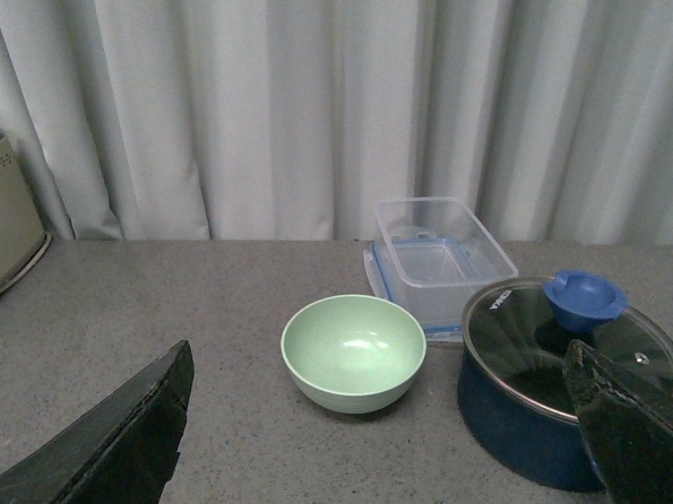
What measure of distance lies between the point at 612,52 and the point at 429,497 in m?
0.595

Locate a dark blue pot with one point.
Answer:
[558, 380]

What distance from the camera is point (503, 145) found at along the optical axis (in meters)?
0.663

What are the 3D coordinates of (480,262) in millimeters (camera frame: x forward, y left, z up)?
(592, -188, -14)

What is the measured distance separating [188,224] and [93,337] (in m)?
0.223

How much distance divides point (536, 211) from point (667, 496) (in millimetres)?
672

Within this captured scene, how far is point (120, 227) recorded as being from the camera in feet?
2.286

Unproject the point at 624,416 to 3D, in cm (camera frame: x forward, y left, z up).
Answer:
(8.3, -5.3, -3.0)

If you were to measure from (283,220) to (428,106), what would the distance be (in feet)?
0.871

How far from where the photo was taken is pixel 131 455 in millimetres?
75

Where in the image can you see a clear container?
(441, 257)

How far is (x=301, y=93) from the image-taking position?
1.916 feet

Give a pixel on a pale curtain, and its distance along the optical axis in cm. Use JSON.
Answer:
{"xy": [310, 98], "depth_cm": 59.0}

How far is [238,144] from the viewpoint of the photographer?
2.020 ft

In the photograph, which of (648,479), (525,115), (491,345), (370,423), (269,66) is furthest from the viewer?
(525,115)

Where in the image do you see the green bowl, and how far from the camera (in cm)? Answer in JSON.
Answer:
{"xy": [354, 353], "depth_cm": 47.2}

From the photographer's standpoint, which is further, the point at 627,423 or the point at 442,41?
the point at 442,41

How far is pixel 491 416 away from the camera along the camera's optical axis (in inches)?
14.12

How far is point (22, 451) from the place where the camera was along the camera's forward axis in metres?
0.387

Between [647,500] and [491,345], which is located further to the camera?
[491,345]

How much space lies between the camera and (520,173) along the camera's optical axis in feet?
2.179
